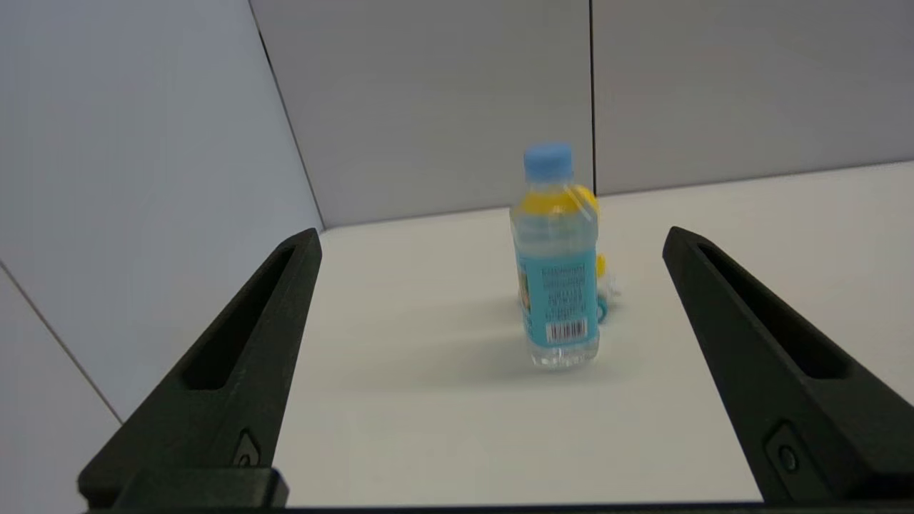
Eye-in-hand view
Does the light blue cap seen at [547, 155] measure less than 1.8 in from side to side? Yes
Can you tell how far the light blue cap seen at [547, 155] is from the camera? 0.302 m
